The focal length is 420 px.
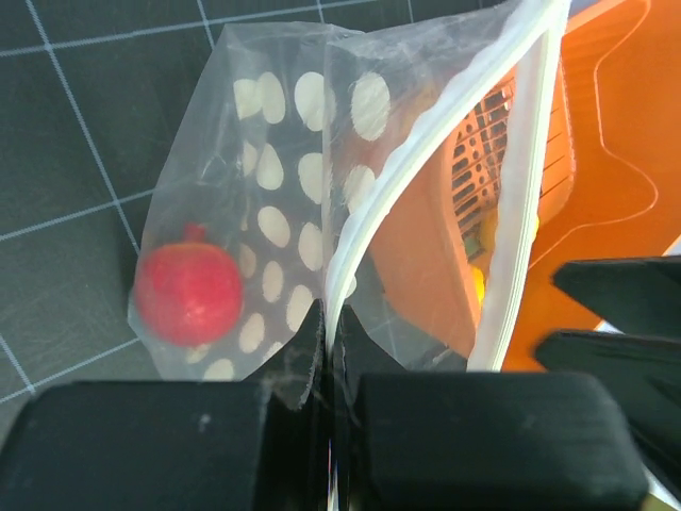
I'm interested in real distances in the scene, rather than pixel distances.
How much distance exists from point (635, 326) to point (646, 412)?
0.073 metres

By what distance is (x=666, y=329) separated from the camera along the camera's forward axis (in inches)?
7.45

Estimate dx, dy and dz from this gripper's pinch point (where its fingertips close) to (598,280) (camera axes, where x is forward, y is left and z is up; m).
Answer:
(0.047, -0.125, 0.008)

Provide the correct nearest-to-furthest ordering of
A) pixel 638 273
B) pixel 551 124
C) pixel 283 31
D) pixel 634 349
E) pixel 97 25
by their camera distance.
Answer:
pixel 634 349
pixel 638 273
pixel 97 25
pixel 283 31
pixel 551 124

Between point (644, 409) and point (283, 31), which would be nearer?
point (644, 409)

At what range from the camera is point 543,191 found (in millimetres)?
545

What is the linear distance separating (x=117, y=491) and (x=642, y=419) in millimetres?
163

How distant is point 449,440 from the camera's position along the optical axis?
0.102ft

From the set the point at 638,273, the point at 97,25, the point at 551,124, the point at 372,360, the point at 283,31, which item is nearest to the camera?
the point at 372,360

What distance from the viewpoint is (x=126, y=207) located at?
1.036 ft

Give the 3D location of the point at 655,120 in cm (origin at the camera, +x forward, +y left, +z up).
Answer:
(47.4, -36.1, 15.7)

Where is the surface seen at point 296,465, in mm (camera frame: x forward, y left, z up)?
(55, 6, -27)

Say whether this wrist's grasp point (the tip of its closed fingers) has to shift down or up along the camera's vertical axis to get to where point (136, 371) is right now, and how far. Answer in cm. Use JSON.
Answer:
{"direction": "down", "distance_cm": 7.5}

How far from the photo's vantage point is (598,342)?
0.450 feet

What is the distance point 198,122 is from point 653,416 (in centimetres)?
32.9

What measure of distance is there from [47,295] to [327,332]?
0.920 feet

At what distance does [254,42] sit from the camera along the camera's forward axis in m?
0.333

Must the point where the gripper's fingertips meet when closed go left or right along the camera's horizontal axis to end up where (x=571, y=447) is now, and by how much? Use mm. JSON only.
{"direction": "right", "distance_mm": 20}

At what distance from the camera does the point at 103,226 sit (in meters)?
0.310

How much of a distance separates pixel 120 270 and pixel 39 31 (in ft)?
0.551

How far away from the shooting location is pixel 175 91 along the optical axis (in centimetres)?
31.8

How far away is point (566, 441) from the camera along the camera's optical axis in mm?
31

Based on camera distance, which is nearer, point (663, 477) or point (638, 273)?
point (663, 477)

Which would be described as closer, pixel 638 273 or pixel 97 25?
pixel 638 273

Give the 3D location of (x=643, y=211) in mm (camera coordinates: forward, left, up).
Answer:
(492, -359, 55)

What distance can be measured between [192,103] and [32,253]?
159mm

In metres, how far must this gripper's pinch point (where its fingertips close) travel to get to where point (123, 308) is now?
0.248
